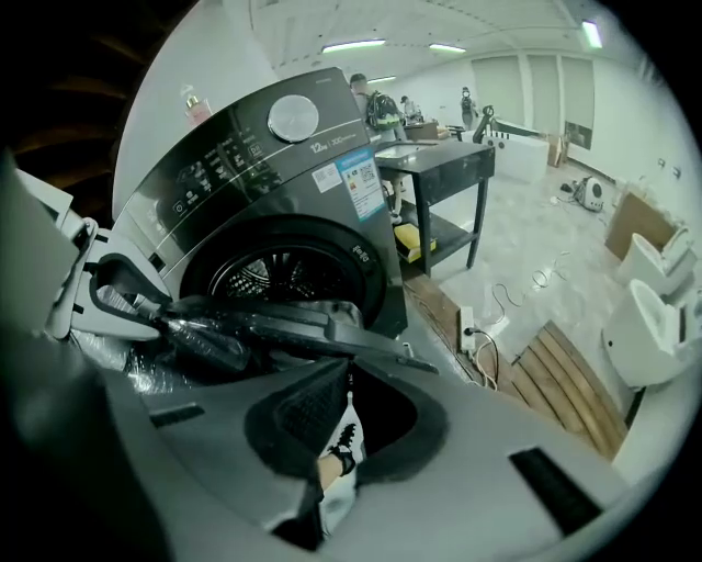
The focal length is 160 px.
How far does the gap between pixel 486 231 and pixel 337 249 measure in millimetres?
1647

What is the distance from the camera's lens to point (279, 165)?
18.8 cm

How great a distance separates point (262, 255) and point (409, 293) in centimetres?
73.9

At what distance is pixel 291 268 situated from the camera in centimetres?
33.5

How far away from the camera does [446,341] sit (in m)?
0.62

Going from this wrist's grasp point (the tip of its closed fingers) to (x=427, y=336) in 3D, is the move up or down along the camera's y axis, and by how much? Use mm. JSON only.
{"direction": "down", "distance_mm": 198}

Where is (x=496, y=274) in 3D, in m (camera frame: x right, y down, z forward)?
(1.076, -0.034, 0.976)

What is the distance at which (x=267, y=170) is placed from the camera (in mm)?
185

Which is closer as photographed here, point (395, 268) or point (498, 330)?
point (395, 268)

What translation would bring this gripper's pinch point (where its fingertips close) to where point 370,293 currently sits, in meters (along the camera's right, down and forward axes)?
(0.061, -0.016, 0.328)

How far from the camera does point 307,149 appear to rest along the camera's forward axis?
0.623 feet

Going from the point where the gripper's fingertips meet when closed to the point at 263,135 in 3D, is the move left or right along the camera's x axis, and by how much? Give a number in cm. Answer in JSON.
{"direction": "left", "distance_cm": 10.5}

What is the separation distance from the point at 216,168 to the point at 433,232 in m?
1.08

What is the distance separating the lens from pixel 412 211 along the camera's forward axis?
3.659 ft

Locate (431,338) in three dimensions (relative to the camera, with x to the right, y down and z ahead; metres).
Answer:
(0.357, 0.258, 0.653)

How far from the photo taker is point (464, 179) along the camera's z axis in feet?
1.77

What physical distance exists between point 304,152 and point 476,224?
1.04 meters

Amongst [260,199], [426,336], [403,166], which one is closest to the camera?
[260,199]

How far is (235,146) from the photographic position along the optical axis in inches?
5.97

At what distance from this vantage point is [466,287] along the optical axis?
1.01m

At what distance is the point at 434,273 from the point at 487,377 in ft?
2.70

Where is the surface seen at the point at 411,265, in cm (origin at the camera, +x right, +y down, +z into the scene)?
(36.8, -8.6, 93.8)

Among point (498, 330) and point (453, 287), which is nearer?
point (498, 330)

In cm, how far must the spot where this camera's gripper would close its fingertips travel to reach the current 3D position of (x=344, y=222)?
22.4

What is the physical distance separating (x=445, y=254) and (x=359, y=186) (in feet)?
2.60

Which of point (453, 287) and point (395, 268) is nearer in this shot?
point (395, 268)

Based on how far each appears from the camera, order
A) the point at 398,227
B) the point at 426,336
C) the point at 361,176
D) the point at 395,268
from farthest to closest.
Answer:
the point at 398,227 > the point at 426,336 > the point at 395,268 > the point at 361,176
